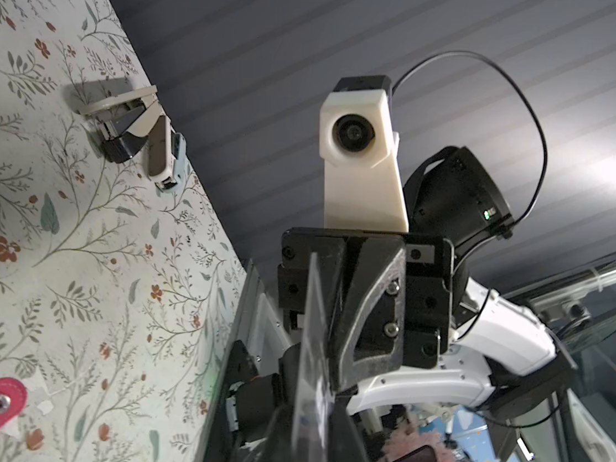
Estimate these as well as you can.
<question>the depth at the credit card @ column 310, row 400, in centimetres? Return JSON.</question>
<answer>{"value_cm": 9.0}</answer>
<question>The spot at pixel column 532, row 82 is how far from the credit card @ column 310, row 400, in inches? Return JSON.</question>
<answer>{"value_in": 27.3}</answer>
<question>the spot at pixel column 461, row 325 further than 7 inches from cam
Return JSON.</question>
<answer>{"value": true}</answer>
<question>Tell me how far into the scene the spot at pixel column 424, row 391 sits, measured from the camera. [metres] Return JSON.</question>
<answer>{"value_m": 0.436}</answer>
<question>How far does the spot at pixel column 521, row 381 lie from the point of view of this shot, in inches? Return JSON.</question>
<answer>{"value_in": 17.4}</answer>
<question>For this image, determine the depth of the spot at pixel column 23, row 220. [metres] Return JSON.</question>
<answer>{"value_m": 0.272}</answer>
